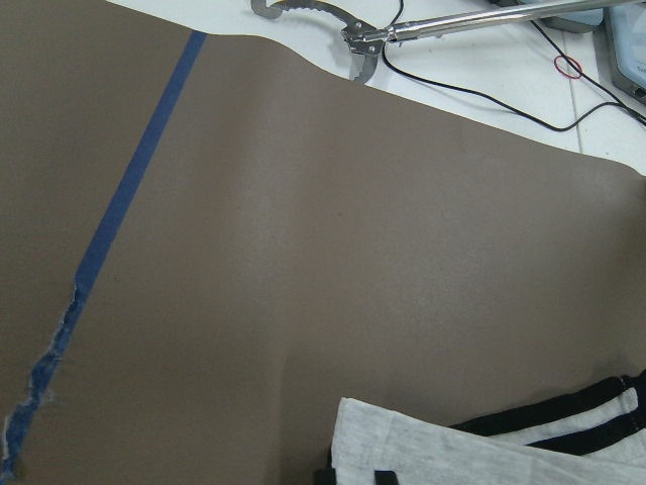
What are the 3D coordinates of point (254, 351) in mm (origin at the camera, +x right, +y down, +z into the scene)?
(-35, 53, 237)

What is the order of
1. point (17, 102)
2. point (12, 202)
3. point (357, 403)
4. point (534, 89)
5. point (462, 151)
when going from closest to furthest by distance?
point (357, 403)
point (12, 202)
point (17, 102)
point (462, 151)
point (534, 89)

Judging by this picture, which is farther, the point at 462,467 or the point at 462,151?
the point at 462,151

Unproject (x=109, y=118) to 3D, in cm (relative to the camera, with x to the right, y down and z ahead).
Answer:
(-12.8, -7.5, 28.0)

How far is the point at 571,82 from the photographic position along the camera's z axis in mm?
602

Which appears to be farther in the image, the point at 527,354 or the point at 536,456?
the point at 527,354

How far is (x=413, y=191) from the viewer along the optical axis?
312 mm

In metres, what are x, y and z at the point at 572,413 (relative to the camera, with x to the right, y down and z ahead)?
(0.141, 0.095, 0.265)

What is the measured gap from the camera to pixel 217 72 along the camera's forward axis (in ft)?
1.044

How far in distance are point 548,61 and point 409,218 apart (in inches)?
17.75

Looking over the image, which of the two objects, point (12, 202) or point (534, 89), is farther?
point (534, 89)

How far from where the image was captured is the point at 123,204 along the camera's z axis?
0.256 metres

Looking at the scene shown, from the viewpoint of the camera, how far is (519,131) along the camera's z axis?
53.3 centimetres

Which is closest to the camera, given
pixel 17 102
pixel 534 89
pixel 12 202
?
pixel 12 202

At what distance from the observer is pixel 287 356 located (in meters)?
0.240

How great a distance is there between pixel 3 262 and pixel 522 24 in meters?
0.664

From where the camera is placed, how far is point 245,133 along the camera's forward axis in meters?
0.300

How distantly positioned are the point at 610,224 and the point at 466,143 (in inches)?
4.74

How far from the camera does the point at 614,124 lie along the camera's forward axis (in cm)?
58.2

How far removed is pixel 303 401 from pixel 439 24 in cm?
46.1

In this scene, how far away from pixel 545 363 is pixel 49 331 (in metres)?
0.266

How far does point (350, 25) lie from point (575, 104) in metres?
0.299

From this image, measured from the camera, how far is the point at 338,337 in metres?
0.252
